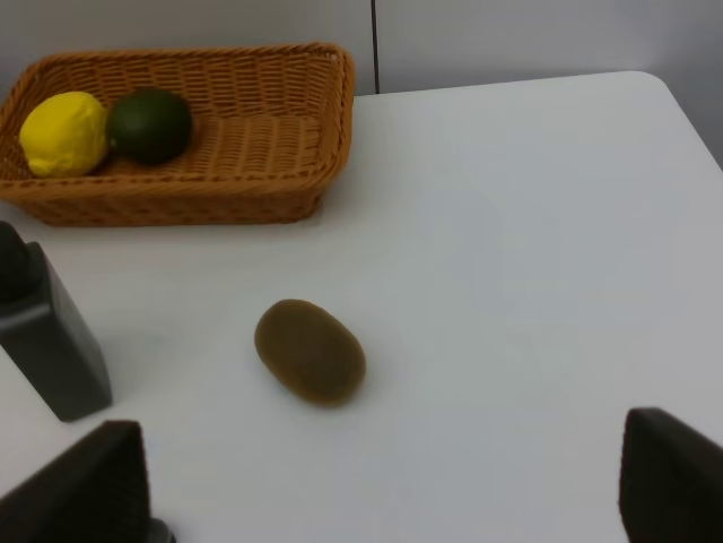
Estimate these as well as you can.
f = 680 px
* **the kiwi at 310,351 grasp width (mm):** 54
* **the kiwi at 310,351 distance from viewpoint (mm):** 425
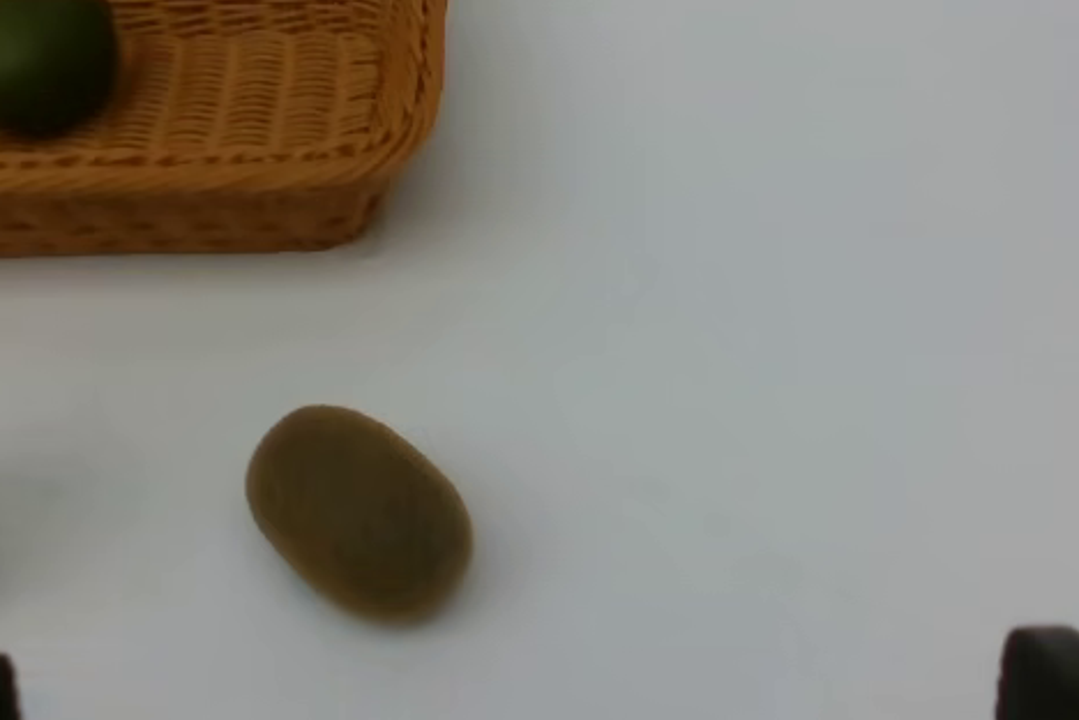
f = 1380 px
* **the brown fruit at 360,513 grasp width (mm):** 53
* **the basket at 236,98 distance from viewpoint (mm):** 641
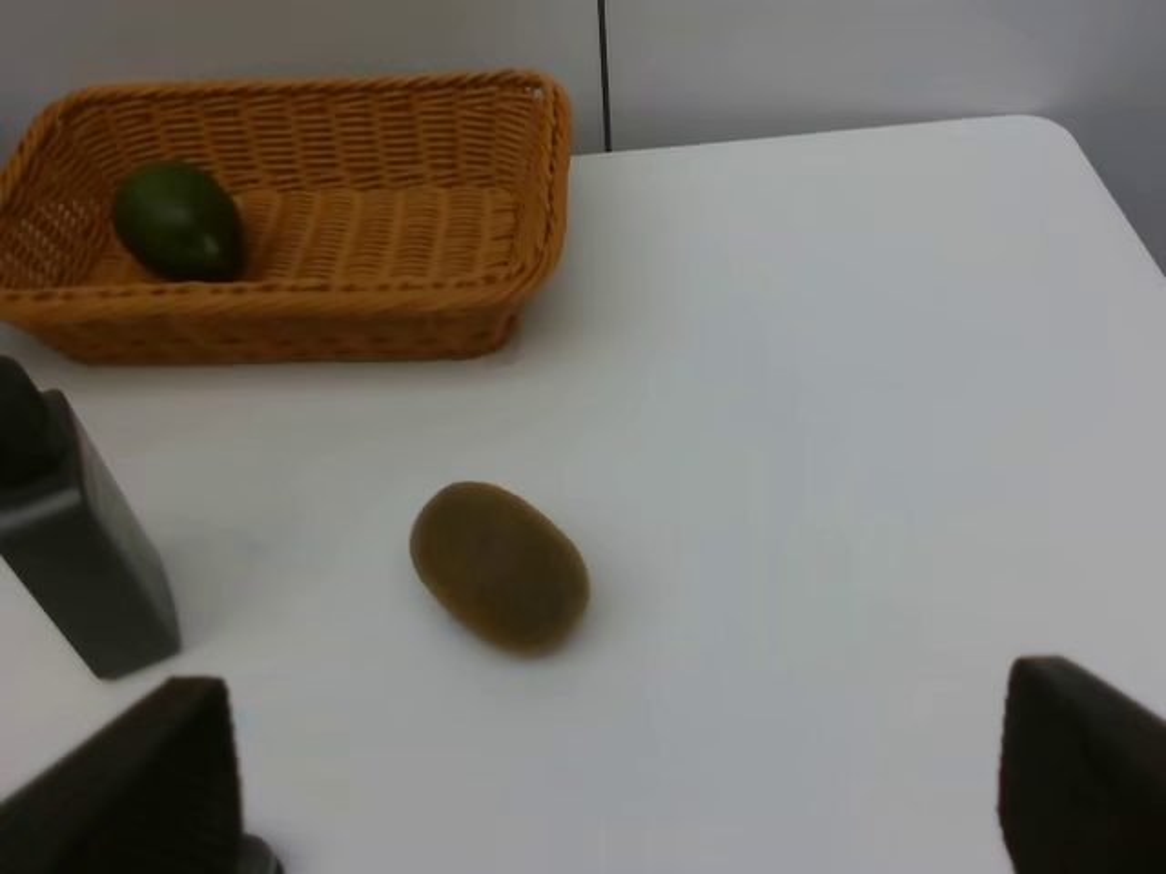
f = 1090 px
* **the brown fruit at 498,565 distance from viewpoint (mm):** 425
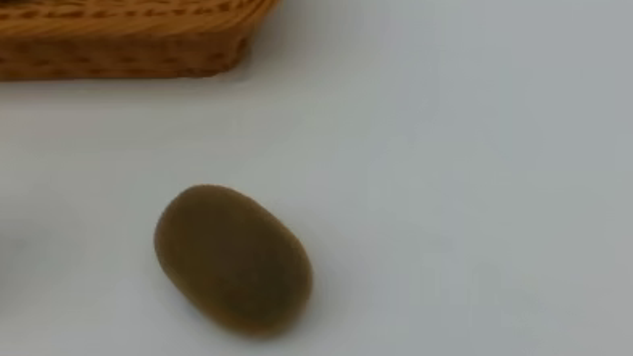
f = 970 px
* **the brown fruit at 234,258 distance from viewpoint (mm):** 426
